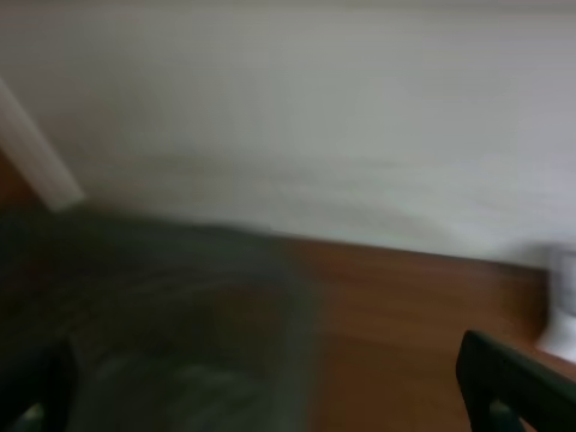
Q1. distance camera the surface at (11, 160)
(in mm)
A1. 592 mm

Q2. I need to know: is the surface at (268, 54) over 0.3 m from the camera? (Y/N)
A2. Y

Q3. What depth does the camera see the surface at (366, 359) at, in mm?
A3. 510 mm

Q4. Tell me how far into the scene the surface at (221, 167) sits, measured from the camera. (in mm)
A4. 580 mm

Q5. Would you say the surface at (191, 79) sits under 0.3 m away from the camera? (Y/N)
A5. N

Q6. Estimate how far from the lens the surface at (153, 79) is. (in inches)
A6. 18.9 in

